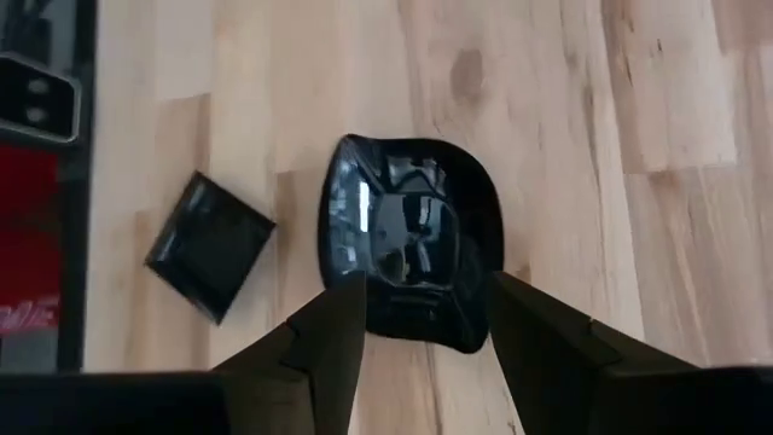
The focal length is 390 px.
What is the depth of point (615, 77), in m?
0.18
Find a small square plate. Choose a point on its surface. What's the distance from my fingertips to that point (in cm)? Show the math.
Where the fingertips would meet: pixel (431, 283), depth ≈ 10.9 cm
Small square plate: pixel (210, 245), depth ≈ 21.3 cm
Forward = object depth − fingertip depth = 21.3 − 10.9 = 10.4 cm
Right of the fingertips ≈ -11.1 cm
Down from the fingertips ≈ -0.3 cm
Straight-line distance = √(forward² + right² + down²) = √(10.4² + (-11.1)² + (-0.3)²) = 15.2 cm
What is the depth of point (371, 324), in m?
0.17
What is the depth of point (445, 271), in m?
0.17
